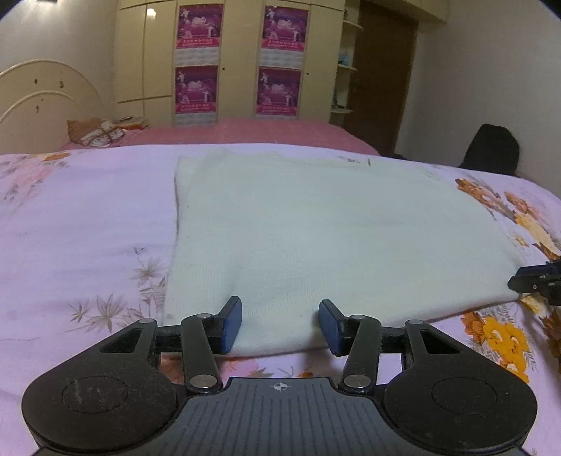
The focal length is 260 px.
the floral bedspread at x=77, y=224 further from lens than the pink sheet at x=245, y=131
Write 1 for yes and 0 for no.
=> 0
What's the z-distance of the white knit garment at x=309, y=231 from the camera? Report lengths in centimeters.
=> Roughly 20.0cm.
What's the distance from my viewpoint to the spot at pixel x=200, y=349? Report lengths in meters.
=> The camera is 0.078m from the spot at pixel x=200, y=349.
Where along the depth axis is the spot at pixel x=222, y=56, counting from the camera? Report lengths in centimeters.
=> 178.6cm.
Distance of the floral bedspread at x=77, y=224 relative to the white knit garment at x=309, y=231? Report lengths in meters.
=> approx 0.211m
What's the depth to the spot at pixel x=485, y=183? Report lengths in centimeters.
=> The camera is 41.1cm from the spot at pixel x=485, y=183.
